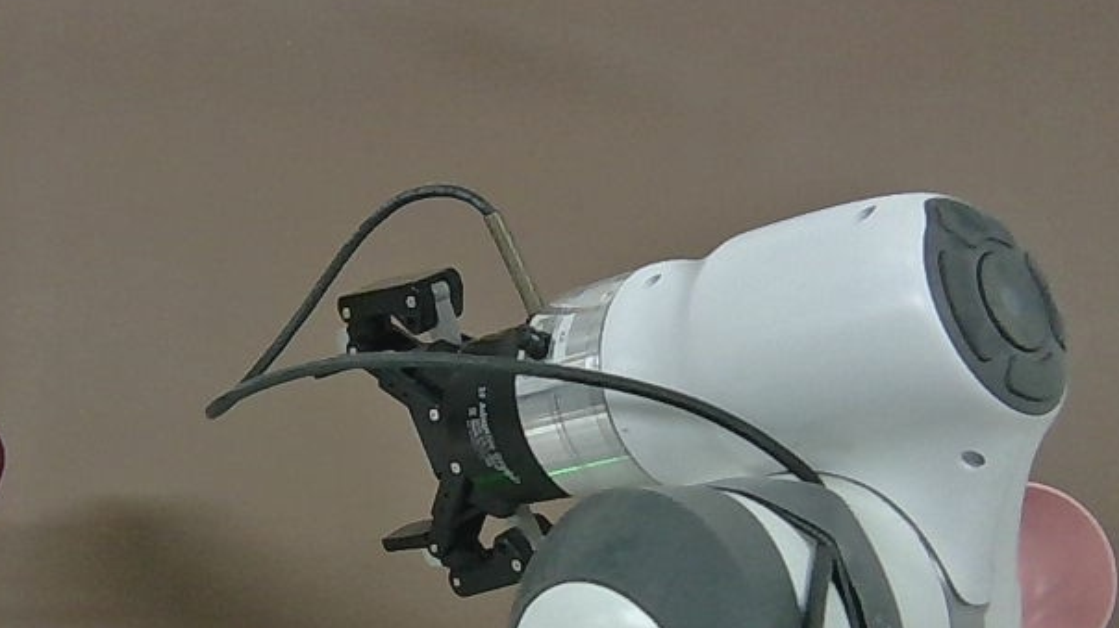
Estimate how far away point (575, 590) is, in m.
0.351
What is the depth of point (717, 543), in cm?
34.2
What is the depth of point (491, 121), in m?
0.917
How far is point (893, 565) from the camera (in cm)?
37.5
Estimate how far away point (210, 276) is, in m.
0.893
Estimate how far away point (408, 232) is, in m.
0.898
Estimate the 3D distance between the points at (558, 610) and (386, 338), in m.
0.273
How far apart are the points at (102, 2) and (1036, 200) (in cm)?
68.6
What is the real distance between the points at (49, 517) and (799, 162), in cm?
58.3
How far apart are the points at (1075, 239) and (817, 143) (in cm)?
19.2
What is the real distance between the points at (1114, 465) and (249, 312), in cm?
61.4
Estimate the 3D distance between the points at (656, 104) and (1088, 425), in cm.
37.8
